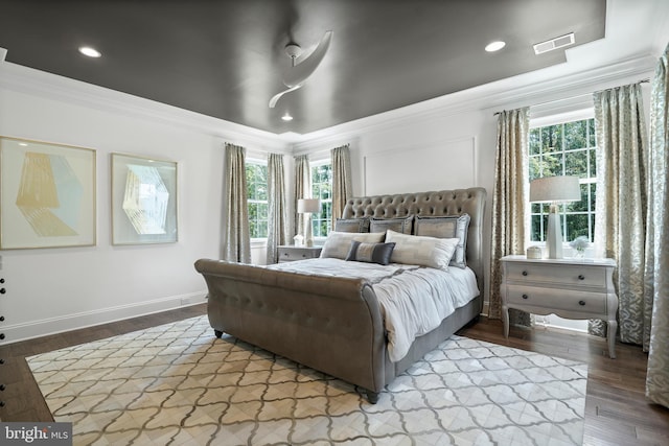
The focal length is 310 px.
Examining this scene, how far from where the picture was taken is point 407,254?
11.1 ft

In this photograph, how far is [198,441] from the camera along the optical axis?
1.69 m

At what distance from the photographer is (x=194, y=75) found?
321 cm

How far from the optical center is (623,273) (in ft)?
9.68

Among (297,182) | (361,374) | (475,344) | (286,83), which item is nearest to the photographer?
(361,374)

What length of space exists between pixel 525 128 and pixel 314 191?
3587mm

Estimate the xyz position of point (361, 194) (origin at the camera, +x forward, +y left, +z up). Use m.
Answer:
(5.13, -0.44, 0.46)

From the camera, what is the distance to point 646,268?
9.11 ft

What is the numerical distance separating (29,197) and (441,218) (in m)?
4.48

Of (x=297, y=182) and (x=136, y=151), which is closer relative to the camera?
(x=136, y=151)

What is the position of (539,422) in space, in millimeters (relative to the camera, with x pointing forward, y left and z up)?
(1808, -1189, -1156)

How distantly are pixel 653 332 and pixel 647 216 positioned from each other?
3.86 ft

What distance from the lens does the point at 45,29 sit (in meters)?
2.41

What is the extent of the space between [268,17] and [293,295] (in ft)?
6.72

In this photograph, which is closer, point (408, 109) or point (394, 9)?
point (394, 9)

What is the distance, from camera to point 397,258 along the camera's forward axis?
11.3ft

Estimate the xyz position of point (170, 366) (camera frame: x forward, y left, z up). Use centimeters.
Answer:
(260, 136, -119)

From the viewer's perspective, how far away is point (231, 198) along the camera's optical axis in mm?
5031

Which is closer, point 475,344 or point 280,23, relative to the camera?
point 280,23

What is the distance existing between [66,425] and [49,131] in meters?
3.12

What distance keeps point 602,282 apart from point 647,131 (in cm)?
152

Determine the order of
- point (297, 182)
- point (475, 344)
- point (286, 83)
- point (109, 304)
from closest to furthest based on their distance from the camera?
point (286, 83) → point (475, 344) → point (109, 304) → point (297, 182)

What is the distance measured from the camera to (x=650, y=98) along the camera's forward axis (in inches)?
114
